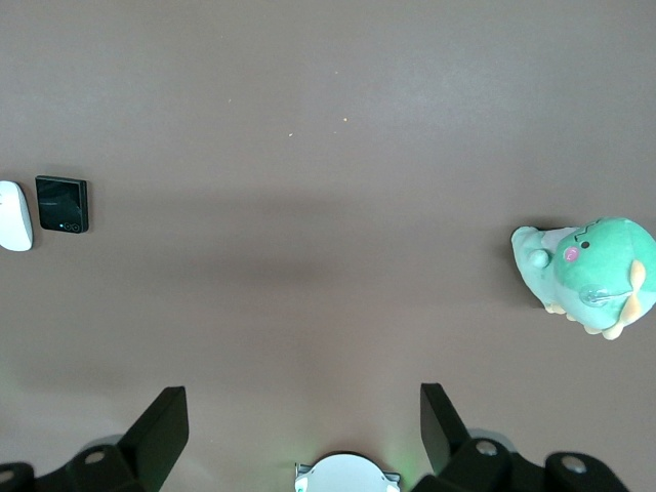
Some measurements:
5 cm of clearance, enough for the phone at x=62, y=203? No.
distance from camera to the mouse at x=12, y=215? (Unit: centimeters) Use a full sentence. Looking through the camera, the mouse at x=12, y=215 is about 61.2 cm away.
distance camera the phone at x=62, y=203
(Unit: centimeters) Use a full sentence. The camera is separated from the phone at x=62, y=203 by 60.6 cm.
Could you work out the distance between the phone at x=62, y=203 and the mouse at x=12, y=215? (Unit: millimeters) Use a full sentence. As the crow flies, the phone at x=62, y=203 to the mouse at x=12, y=215 is 83 mm.
